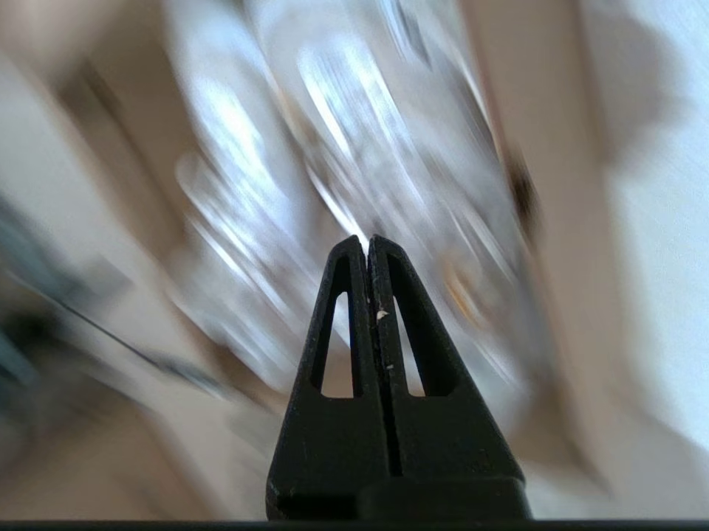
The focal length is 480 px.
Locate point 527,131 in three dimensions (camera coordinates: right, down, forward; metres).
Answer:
(0.100, -0.078, 0.283)

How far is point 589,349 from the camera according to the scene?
340 mm

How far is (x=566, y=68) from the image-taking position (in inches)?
10.23

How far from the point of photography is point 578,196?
0.290m

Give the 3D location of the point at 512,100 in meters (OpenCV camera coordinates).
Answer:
(0.090, -0.094, 0.277)

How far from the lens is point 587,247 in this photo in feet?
0.986

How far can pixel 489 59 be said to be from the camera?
26.8 centimetres

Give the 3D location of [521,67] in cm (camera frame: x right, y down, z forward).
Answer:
(9.1, -10.9, 26.7)

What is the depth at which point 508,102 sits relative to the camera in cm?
27.7

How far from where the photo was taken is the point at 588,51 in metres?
0.252

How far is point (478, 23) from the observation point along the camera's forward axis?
0.264 metres

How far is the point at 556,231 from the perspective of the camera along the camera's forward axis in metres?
0.306
